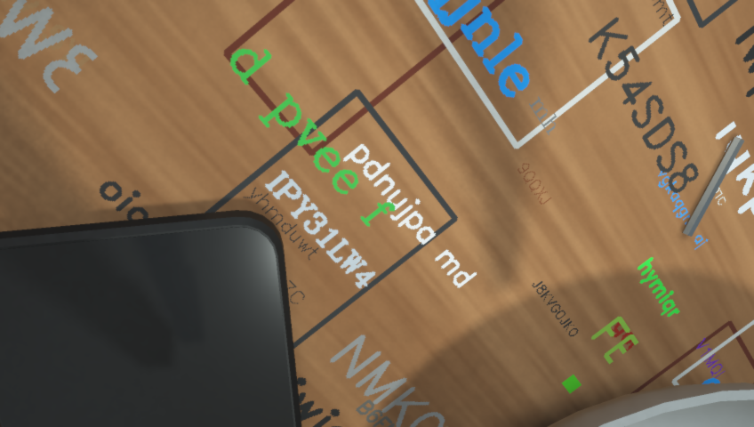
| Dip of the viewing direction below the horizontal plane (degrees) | 68 |
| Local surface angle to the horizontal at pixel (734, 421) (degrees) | 33 |
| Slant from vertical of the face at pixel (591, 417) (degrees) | 28 |
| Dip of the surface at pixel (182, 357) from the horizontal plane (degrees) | 0 |
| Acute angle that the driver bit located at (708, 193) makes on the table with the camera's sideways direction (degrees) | 69 |
